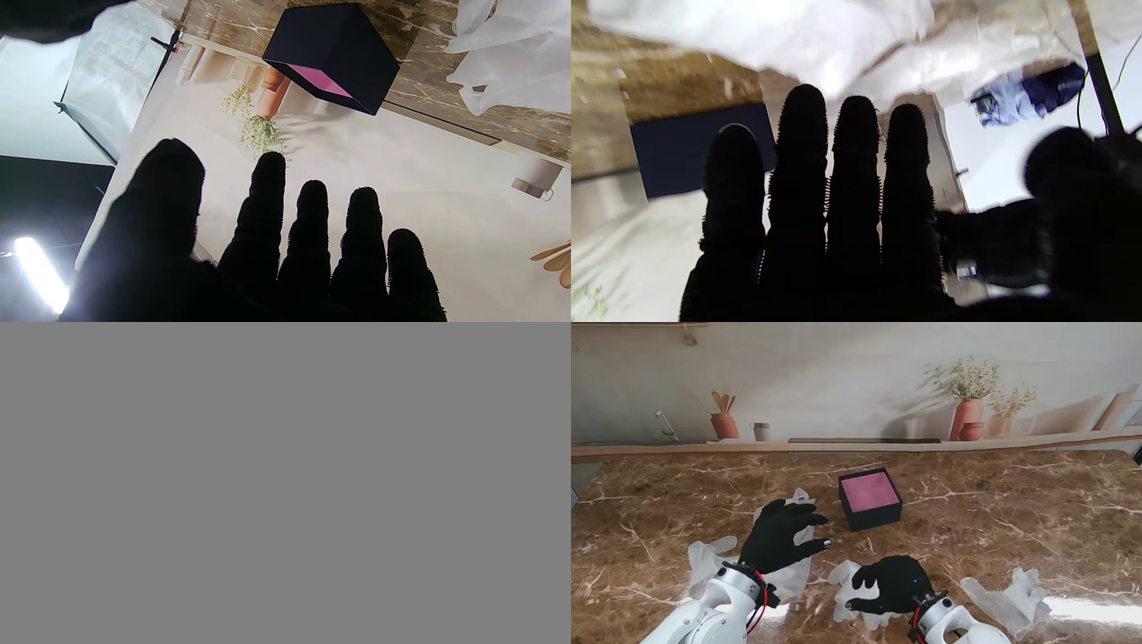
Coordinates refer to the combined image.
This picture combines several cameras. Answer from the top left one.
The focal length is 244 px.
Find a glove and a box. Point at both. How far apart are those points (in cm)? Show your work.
Glove: at (513, 66), depth ≈ 19.5 cm
Box: at (333, 58), depth ≈ 25.5 cm
Gap across the image ≈ 14.0 cm
Depth gap = 25.5 - 19.5 = 6.0 cm
Total distance = √(gap across the image² + depth gap²) = √(14.0² + 6.0²) = 15.2 cm
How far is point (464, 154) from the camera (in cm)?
50.2
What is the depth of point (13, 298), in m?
1.67
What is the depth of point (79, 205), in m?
2.46
